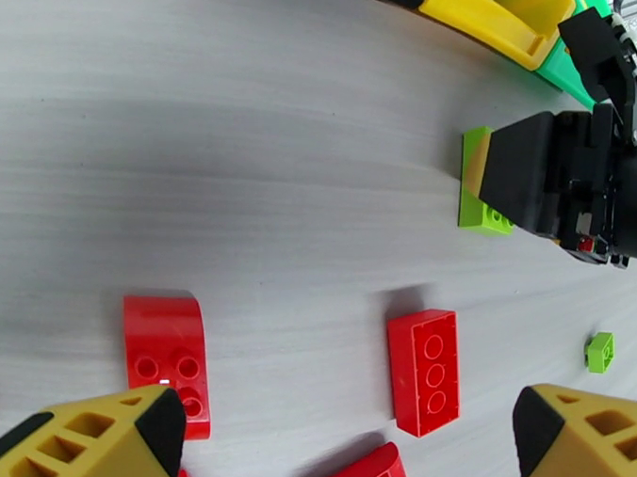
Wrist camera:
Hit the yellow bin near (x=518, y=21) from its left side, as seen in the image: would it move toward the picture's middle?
No.
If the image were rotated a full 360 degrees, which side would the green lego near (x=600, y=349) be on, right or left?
Right.
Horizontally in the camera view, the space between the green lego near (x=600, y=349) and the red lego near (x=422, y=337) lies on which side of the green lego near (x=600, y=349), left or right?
Left.
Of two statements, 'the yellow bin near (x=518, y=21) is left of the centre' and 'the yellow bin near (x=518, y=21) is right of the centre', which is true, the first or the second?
The second.
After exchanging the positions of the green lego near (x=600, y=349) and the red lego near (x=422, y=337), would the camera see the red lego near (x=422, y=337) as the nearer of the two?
No.
